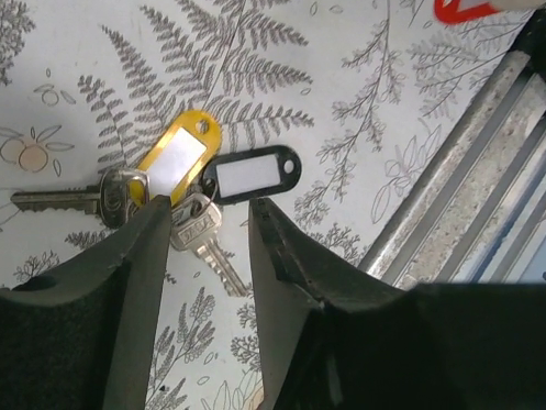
If the image is covered over from the bottom upward, is the yellow tag seen at x=189, y=143 hidden before the key seen at x=197, y=217?
no
With pixel x increasing to the right, is the image centre's x minus the yellow tag seen at x=189, y=143's x-coordinate negative or positive?
positive
